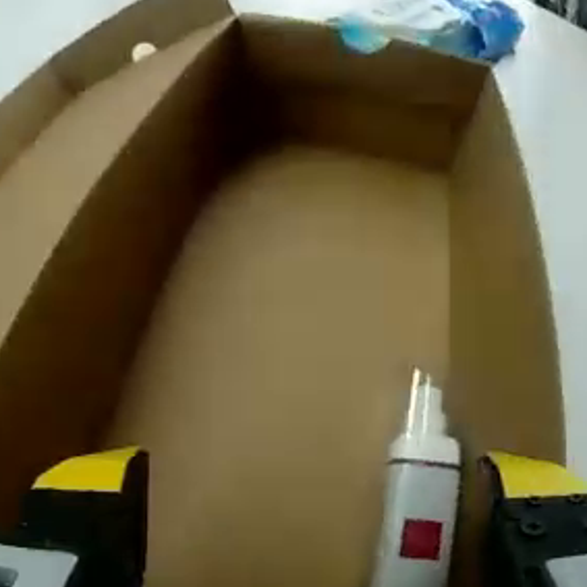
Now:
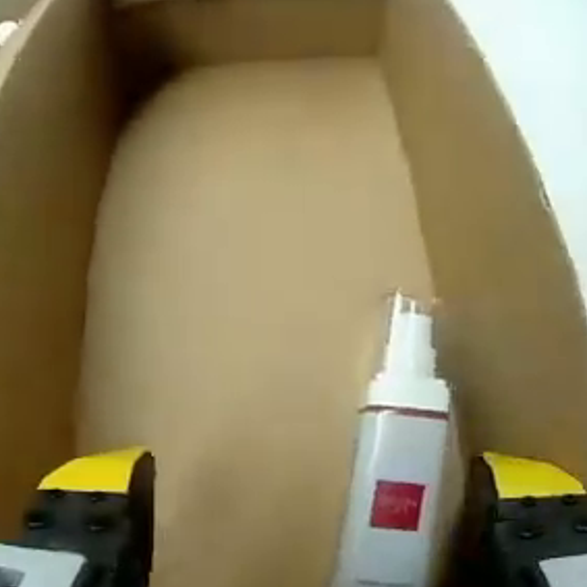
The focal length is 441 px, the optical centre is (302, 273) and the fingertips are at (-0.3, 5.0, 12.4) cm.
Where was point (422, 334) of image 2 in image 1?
[434, 403]
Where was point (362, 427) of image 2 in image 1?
[389, 476]
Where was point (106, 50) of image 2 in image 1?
[226, 101]
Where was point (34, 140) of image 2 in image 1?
[153, 162]
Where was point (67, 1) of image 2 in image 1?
[214, 50]
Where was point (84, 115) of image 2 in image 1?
[195, 152]
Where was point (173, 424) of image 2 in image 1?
[212, 436]
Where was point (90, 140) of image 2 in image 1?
[193, 175]
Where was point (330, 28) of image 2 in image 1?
[414, 138]
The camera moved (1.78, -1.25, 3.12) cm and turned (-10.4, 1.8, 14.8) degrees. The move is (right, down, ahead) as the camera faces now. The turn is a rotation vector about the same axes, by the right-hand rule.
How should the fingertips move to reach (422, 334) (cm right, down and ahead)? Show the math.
In image 1: (434, 403)
Lens distortion: too large to triangulate
Depth by eye ≈ 14.0 cm
Right of the camera = (x - centre x) · depth / focal length = (422 - 302) · 14.0 / 441 = 3.8 cm
Down from the camera = (y - centre y) · depth / focal length = (334 - 273) · 14.0 / 441 = 1.9 cm
Offset = (right, down, depth) - fingertips = (3.8, 1.9, 14.0) - (-0.3, 5.0, 12.4) = (4.1, -3.1, 1.6) cm
Between the fingers? no
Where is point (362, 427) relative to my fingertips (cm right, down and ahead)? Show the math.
In image 1: (389, 476)
Lens distortion: too large to triangulate
Depth by eye ≈ 12.6 cm
Right of the camera ≈ 1.8 cm
Down from the camera ≈ 4.6 cm
Offset = (right, down, depth) - fingertips = (1.8, 4.6, 12.6) - (-0.3, 5.0, 12.4) = (2.1, -0.4, 0.2) cm
Between the fingers? maybe
